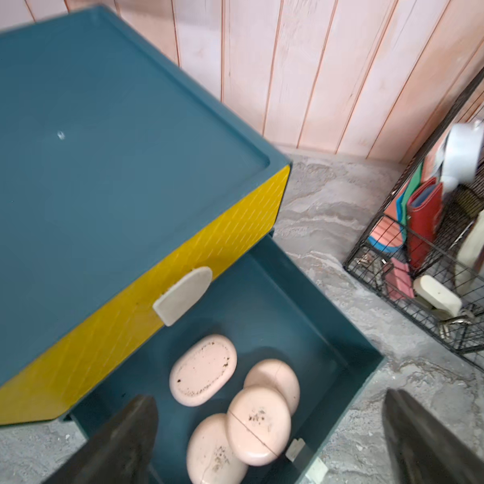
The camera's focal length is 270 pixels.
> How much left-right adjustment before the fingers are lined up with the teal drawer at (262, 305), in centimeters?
0.8 centimetres to the left
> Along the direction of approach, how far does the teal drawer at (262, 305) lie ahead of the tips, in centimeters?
about 15.4 centimetres
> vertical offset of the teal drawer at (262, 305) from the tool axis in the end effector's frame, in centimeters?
8.1 centimetres down
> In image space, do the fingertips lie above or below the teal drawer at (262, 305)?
below
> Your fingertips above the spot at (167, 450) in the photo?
yes
